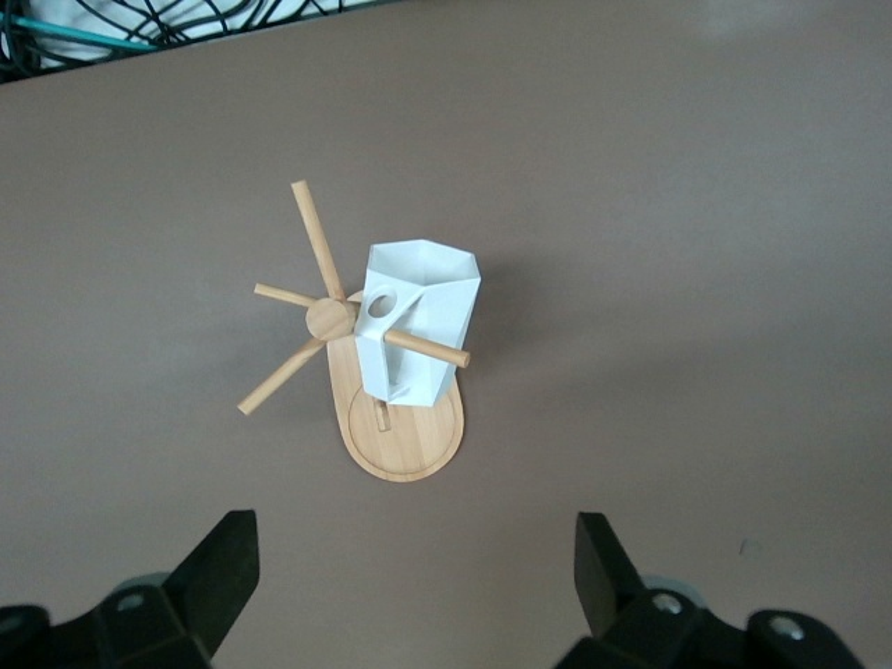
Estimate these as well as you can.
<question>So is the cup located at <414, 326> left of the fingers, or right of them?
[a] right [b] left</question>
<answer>b</answer>
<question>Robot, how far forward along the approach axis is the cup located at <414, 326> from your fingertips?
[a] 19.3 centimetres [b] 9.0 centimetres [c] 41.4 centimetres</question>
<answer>a</answer>
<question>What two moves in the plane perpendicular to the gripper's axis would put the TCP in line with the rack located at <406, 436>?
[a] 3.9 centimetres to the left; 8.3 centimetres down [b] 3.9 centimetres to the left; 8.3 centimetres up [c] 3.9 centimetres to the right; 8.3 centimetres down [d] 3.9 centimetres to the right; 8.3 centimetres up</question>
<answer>a</answer>
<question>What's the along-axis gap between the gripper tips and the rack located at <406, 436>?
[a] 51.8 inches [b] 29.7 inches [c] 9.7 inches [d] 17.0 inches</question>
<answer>d</answer>
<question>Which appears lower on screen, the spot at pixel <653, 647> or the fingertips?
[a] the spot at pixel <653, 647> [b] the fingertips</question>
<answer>a</answer>
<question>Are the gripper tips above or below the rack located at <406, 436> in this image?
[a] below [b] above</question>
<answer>a</answer>
